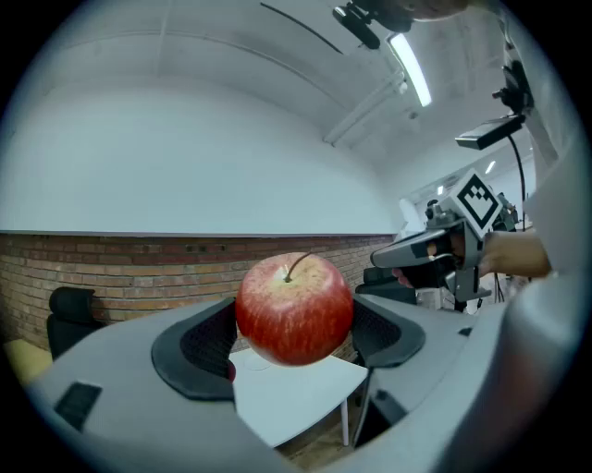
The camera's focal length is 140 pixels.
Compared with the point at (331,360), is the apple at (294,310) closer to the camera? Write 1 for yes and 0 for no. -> 1
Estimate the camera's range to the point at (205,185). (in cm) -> Approx. 66.8 cm.
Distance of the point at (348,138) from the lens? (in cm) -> Approx. 208.2 cm.
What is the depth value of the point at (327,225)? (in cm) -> Approx. 116.4 cm.
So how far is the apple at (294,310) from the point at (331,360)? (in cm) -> Approx. 78.8 cm.
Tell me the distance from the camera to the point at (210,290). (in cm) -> Approx. 66.2 cm.
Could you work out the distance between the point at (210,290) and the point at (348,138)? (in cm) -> Approx. 282.7 cm.
